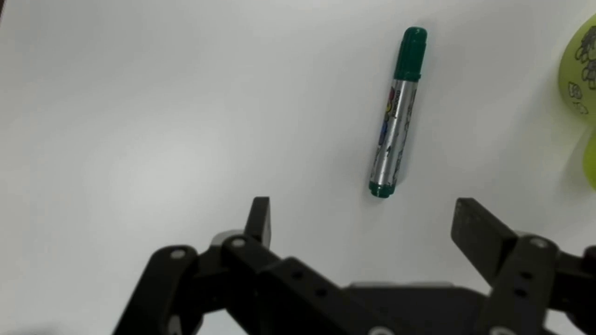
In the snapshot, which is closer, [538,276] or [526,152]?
[538,276]

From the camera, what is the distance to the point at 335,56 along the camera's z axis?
248mm

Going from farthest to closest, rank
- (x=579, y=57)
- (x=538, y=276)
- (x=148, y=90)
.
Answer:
(x=148, y=90)
(x=579, y=57)
(x=538, y=276)

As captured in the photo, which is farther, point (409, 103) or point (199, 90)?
point (199, 90)

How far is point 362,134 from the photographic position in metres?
0.263

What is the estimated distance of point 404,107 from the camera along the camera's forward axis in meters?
0.236

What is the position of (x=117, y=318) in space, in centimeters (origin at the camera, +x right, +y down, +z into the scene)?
(-19.4, 16.0, 36.4)

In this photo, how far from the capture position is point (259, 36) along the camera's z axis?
25.1 cm

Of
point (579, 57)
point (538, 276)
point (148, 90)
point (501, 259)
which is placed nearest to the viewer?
point (538, 276)

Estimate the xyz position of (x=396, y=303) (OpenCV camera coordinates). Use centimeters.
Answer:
(2.5, 3.5, 9.0)

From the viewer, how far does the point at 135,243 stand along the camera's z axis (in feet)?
1.074

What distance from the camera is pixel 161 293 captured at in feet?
0.298

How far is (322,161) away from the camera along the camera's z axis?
0.274 meters

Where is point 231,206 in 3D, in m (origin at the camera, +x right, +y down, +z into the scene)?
(-0.060, 0.033, 0.299)

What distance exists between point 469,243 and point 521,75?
0.154m

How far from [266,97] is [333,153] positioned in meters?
0.068

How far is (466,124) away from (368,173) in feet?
0.262

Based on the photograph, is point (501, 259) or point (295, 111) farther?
point (295, 111)

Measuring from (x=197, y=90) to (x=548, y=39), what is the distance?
0.251 meters

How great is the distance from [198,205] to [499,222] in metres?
0.240

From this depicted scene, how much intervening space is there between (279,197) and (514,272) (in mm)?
211

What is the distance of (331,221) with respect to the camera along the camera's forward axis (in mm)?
290

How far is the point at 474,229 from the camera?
0.141 metres
